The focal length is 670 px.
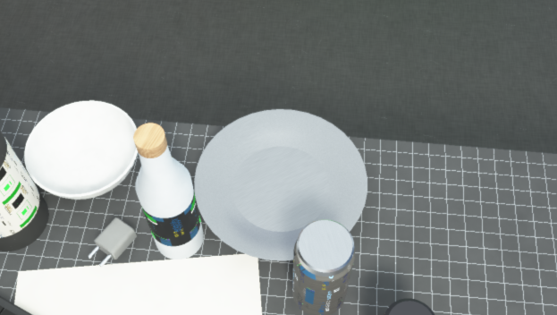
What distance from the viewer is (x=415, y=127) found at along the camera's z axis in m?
1.921

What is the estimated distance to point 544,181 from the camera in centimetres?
88.3

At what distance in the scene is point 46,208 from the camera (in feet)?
2.803

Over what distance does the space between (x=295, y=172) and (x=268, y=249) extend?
120mm

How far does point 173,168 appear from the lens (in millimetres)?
691

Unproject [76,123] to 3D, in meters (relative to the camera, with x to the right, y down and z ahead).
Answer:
(-0.270, -0.046, 0.900)

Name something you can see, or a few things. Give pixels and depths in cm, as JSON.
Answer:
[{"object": "charger", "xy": [113, 240], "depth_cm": 81.5}, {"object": "jar", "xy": [322, 267], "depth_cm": 67.3}]

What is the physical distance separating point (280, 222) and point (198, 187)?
0.113 metres

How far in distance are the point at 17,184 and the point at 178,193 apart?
195 mm

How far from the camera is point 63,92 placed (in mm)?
1987

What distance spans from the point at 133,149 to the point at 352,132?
111.4 cm

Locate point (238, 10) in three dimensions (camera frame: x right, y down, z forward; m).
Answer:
(-0.129, -0.472, 2.157)

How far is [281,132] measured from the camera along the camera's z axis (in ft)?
2.987

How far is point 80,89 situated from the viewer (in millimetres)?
1992

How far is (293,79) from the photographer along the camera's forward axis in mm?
2012
